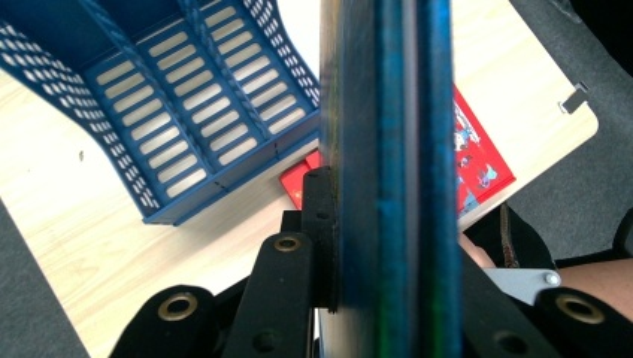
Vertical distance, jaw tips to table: 34.2 centimeters
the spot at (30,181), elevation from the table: 0.0 centimeters
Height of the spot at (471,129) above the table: 3.4 centimeters
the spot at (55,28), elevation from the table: 8.1 centimeters
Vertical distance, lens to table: 45.5 centimeters
